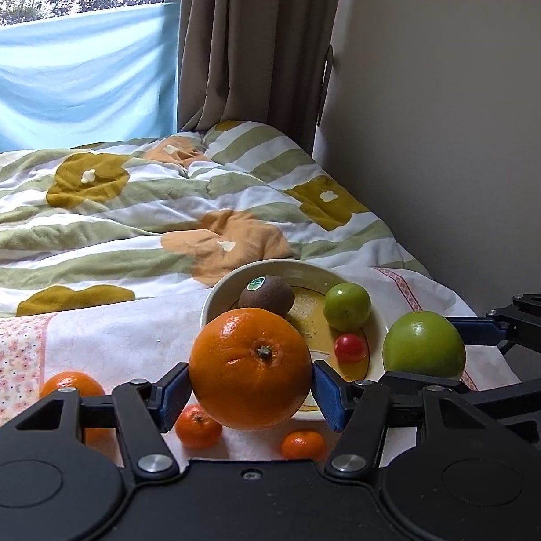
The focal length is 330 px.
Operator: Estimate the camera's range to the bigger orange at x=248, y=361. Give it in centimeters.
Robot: 12.6 cm
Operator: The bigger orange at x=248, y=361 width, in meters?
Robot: 0.051 m
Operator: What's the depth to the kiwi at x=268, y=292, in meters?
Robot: 0.334 m
